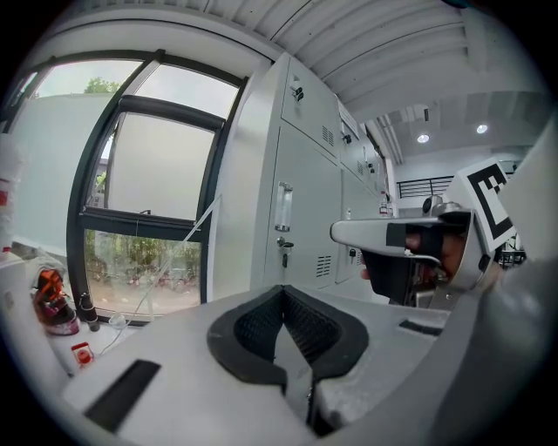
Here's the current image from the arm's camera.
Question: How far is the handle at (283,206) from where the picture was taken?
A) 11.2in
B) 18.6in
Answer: A

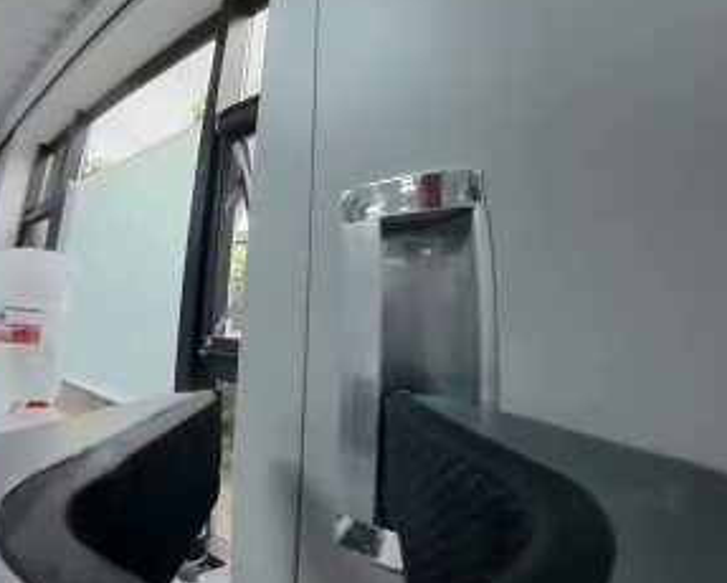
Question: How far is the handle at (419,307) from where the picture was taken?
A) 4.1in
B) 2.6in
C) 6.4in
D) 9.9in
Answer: A

